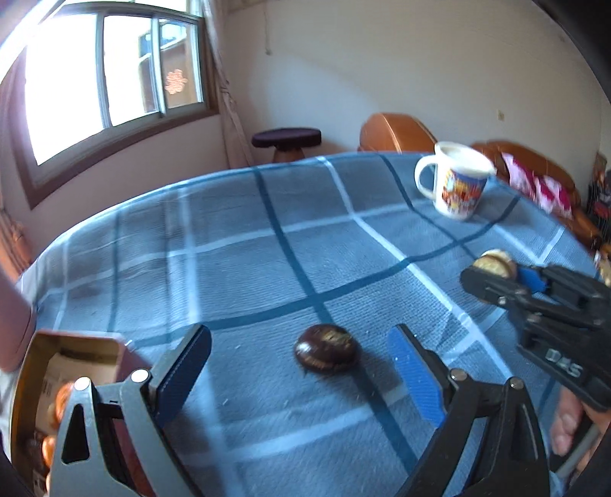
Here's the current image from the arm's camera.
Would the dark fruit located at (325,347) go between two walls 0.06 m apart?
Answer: Yes
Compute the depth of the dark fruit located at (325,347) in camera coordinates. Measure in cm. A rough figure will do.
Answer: 14
